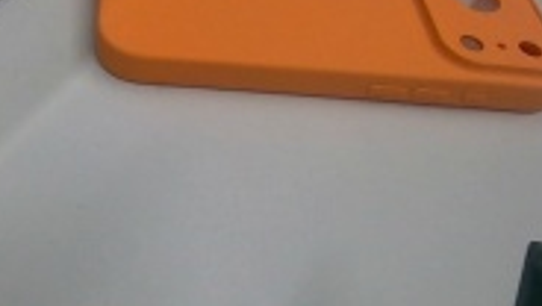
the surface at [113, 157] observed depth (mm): 175
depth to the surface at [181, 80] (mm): 196
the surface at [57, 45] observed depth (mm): 198
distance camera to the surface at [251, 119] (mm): 199
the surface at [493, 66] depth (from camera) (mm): 218
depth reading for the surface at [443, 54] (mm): 219
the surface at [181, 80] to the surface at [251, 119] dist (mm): 24
